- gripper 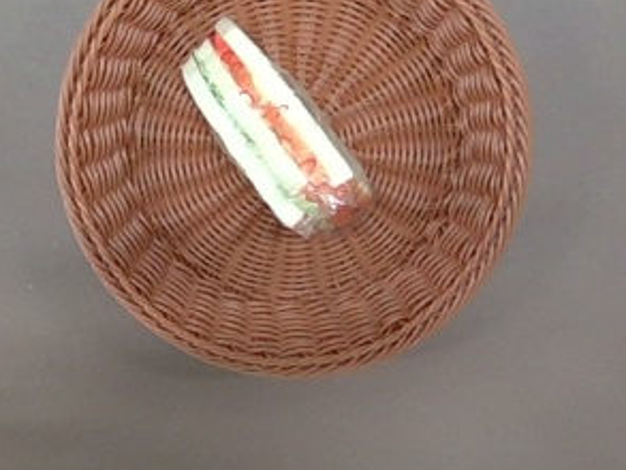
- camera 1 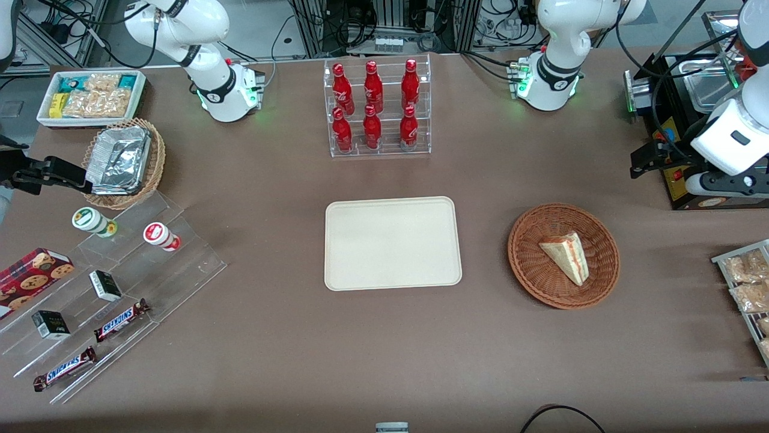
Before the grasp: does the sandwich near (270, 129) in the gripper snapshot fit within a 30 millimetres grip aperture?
no
